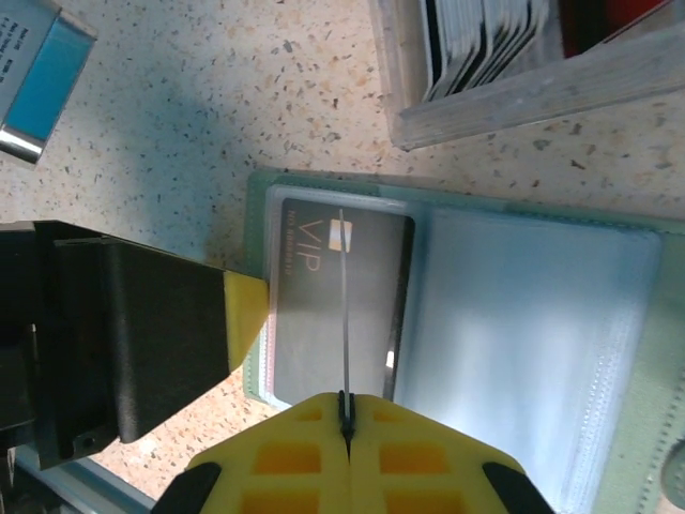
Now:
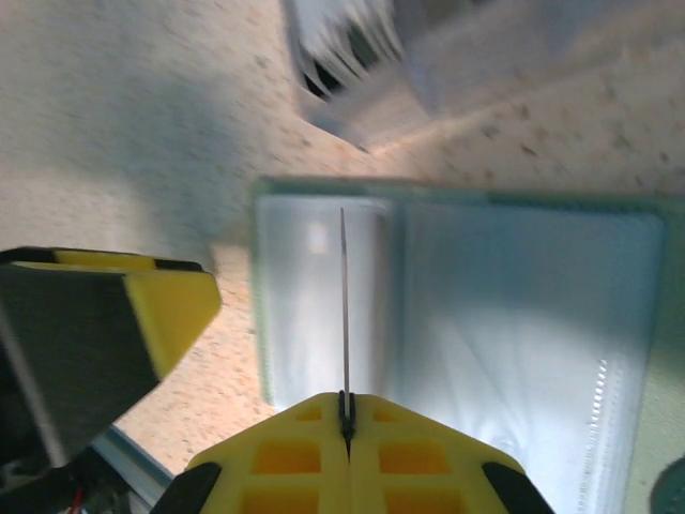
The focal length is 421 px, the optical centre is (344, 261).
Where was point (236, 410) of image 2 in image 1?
[219, 411]
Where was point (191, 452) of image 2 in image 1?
[154, 457]
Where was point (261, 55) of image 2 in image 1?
[290, 38]
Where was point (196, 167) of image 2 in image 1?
[192, 150]
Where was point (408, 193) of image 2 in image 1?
[448, 195]
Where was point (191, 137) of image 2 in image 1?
[188, 117]
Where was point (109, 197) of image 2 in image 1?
[65, 174]
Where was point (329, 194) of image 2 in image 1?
[358, 190]
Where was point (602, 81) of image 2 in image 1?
[653, 109]
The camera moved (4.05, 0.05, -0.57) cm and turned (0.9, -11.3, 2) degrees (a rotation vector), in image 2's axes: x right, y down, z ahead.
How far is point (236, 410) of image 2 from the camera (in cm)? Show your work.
In image 1: (219, 411)
Lens distortion: small
With the camera's turn undone = (219, 411) rotated by (-0.9, 11.3, -2) degrees = (310, 416)
Shift in x = 310 - 236 = 74 px
Pixels from centre = 310 - 344 = -34 px
Depth = (focal length · move right - pixels from centre · move ahead) / shift = (421 · 4.05 - (-34) · (-0.57)) / 74 = (1705.05 - 19.38) / 74 = 1685.67 / 74 = 22.8 cm
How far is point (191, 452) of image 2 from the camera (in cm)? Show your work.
In image 1: (154, 457)
Lens distortion: small
With the camera's turn undone = (154, 457) rotated by (-0.9, 11.3, -2) degrees = (252, 457)
Shift in x = 252 - 191 = 61 px
Pixels from centre = 252 - 344 = -92 px
Depth = (focal length · move right - pixels from centre · move ahead) / shift = (421 · 4.05 - (-92) · (-0.57)) / 61 = (1705.05 - 52.44) / 61 = 1652.61 / 61 = 27.1 cm
